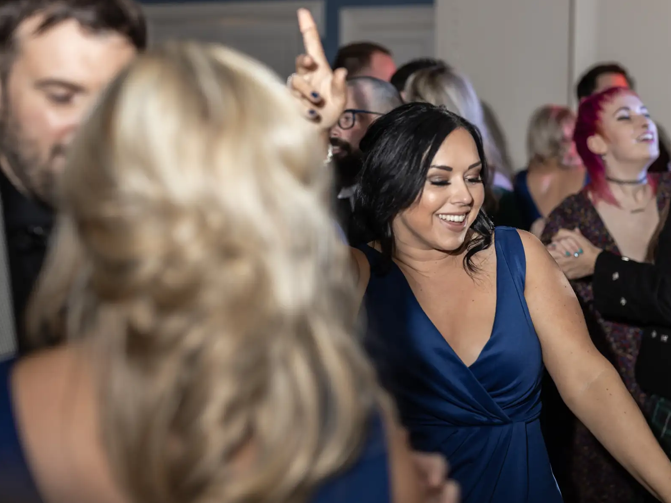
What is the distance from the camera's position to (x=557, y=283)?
1.85m

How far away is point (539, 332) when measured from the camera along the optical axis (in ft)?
5.93

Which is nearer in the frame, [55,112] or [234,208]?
[234,208]

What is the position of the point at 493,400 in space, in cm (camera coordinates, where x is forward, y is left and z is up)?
(178, -32, -30)

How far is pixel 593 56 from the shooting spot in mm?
4810

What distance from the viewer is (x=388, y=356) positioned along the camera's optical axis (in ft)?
5.95

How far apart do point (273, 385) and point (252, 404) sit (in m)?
0.02

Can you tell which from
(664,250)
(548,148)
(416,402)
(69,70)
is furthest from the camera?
(548,148)

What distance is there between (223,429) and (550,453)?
87.8 inches

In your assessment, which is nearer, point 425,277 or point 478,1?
point 425,277

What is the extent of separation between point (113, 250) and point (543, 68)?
4445 mm

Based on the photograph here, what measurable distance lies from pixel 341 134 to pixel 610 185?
962 millimetres

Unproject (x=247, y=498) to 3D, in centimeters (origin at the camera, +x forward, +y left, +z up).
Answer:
(73, 7, -20)

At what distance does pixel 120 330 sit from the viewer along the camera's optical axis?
2.40ft

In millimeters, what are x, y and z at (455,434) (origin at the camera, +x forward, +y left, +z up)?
(1778, -244, -372)

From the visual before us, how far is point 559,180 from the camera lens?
11.7 feet

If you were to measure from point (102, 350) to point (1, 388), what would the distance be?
107 millimetres

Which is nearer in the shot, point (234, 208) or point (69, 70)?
point (234, 208)

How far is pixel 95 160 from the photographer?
2.43 feet

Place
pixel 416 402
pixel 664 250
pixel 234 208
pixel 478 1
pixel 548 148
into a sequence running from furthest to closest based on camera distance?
1. pixel 478 1
2. pixel 548 148
3. pixel 664 250
4. pixel 416 402
5. pixel 234 208

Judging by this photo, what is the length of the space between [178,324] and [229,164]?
0.14m

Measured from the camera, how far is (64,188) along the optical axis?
0.76 m

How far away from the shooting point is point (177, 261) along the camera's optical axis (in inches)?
28.0
